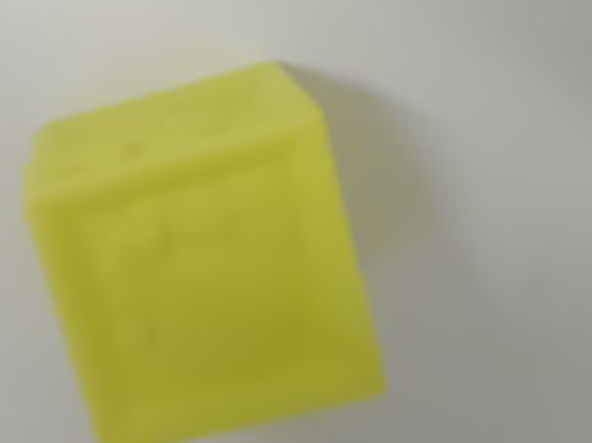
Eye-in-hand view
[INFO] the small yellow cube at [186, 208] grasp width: 5.3 cm
